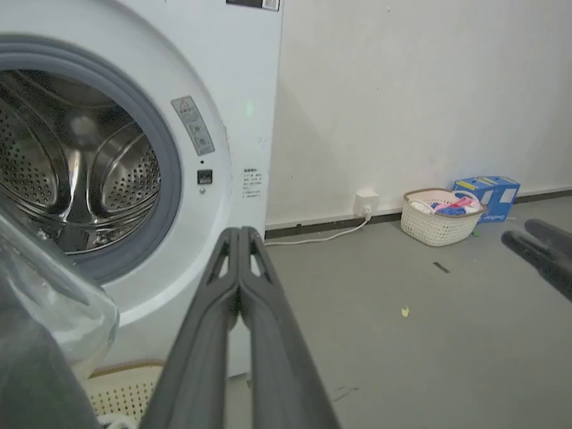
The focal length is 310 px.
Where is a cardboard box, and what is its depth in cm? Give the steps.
Pixel: (493, 189)
Edges: (486, 176), (486, 222)
Size in pixels = 222 − 176 = 46 px
Real size ≈ 20.6 cm
Distance = focal length × real size ÷ size in pixels = 310 × 20.6 ÷ 46 = 138.8 cm
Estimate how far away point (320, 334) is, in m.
0.815
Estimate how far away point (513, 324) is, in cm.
86.9
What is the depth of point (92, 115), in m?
0.675
